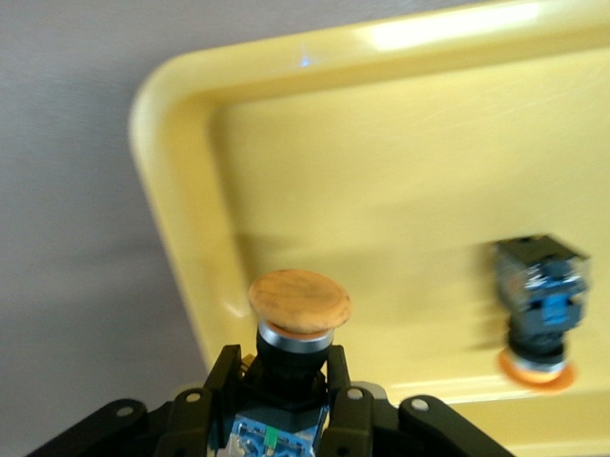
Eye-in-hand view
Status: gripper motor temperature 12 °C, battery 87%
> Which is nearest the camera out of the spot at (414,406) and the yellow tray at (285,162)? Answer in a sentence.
The spot at (414,406) is in front.
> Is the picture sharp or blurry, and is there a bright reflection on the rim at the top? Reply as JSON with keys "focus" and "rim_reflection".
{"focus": "blurry", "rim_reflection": true}
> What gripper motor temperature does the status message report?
The gripper motor temperature is reported as 12 °C.
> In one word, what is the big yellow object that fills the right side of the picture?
Tray
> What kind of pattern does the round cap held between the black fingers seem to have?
Streaky, like wood grain
